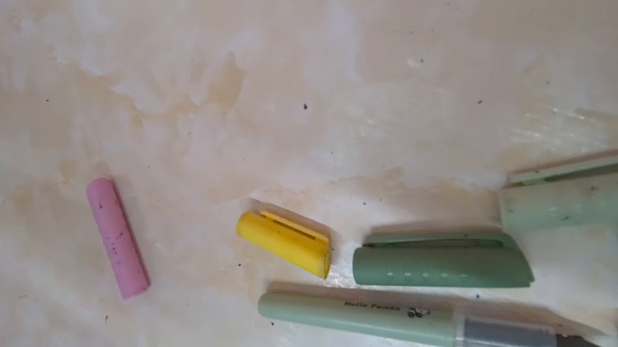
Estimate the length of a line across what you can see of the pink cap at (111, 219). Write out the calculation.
Real size ≈ 5.9 cm
Endpoints: (97, 178), (138, 295)
Size in the image = sqrt((138 - 97)^2 + (295 - 178)^2) = 124 px
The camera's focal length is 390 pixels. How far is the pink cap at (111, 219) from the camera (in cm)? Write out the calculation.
Depth = focal length * real size / size in the image = 390 * 5.9 / 124 = 18.6 cm
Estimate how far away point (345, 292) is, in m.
0.163
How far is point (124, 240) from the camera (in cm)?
19.8
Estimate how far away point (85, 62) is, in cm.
19.5
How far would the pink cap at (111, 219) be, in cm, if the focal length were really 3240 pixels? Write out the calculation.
Depth = focal length * real size / size in the image = 3240 * 5.9 / 124 = 154.2 cm
